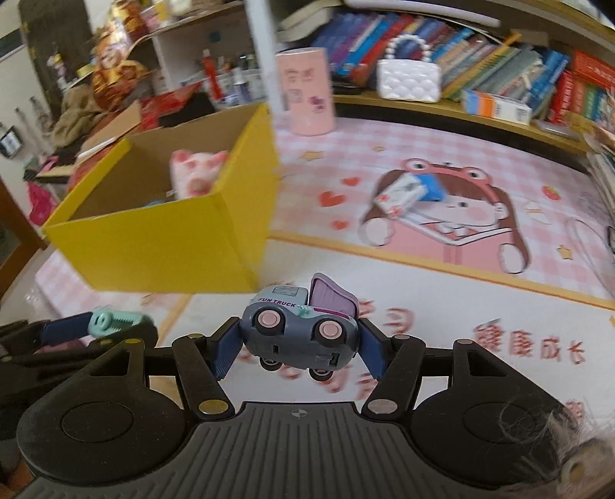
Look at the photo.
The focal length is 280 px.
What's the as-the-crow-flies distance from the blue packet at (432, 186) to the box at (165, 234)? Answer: 29.8 cm
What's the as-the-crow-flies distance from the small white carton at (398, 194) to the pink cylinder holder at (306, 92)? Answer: 26.4 cm
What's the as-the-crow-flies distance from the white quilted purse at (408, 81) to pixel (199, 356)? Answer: 57.5 cm
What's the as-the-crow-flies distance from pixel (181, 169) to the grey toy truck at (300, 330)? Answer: 30.4 cm
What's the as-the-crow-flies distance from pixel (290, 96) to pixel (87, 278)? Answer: 43.0 cm
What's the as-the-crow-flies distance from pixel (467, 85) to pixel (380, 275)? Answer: 48.6 cm
